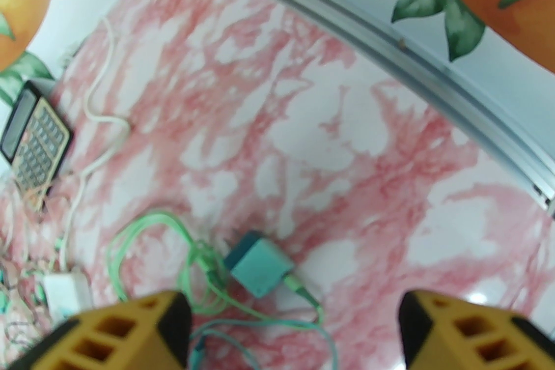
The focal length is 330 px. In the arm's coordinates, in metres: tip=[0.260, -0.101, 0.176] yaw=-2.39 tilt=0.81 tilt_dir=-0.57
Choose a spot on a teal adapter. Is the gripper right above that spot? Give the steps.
Teal adapter: pixel (256, 263)
Going straight down, the gripper lands at: (352, 273)
Error right in the image ≈ -0.073 m
Error up in the image ≈ 0.010 m
Image right, in the arm's axes = (cos(yaw), sin(yaw)) = (cos(-2.39), sin(-2.39)) = (-0.731, -0.683)
Image up, in the arm's axes = (-sin(yaw), cos(yaw)) = (0.683, -0.731)
Move = error right × image right + error up × image up = -0.073 × (-0.731, -0.683) + 0.010 × (0.683, -0.731) = (0.060, 0.043) m
New position = tip + move = (0.260, -0.101) + (0.060, 0.043) = (0.320, -0.058) m
Distance to move = √(0.060² + 0.043²) = 0.074 m
Lined up (within 0.02 m)? 0.074 ≥ 0.02, so no
